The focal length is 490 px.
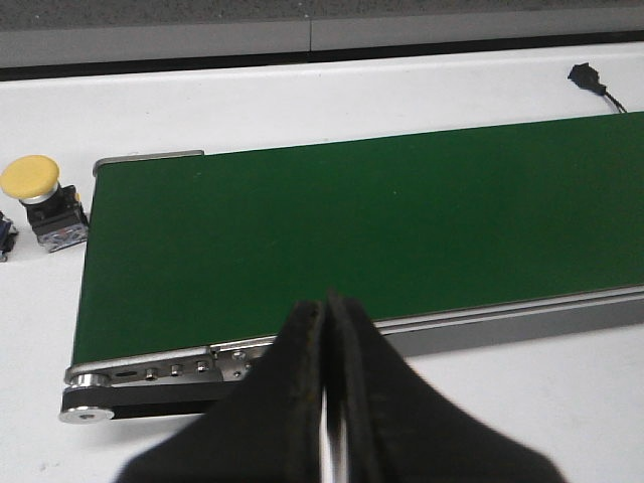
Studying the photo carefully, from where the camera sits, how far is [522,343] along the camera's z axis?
368 millimetres

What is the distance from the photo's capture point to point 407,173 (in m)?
0.367

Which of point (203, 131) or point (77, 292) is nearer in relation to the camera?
point (77, 292)

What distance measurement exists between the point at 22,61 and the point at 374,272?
1.425 ft

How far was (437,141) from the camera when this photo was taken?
387 millimetres

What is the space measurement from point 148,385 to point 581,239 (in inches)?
11.48

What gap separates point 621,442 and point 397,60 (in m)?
0.411

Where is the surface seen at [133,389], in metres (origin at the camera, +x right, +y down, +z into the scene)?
(-0.105, 0.095, 0.277)

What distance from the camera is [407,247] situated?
331mm

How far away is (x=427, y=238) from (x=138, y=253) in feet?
0.627

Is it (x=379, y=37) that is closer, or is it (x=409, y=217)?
(x=409, y=217)

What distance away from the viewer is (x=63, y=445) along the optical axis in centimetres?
31.7

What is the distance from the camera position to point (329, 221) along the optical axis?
1.117 feet

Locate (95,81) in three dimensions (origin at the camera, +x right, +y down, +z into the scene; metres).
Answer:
(-0.236, -0.143, 0.515)

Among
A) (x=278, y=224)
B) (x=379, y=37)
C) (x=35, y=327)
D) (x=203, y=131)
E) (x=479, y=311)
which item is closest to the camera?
(x=479, y=311)

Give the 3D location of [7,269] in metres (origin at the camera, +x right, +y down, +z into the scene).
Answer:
(-0.245, 0.039, 0.387)

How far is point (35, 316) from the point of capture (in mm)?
366

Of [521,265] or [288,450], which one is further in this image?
[521,265]

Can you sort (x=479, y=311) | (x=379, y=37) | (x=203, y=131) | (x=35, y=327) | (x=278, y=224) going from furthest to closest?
(x=379, y=37), (x=203, y=131), (x=35, y=327), (x=278, y=224), (x=479, y=311)

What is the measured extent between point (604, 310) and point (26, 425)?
39.5cm

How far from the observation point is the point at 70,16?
1.538ft

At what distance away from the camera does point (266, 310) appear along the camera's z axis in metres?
0.301

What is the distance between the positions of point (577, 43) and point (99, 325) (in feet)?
1.906
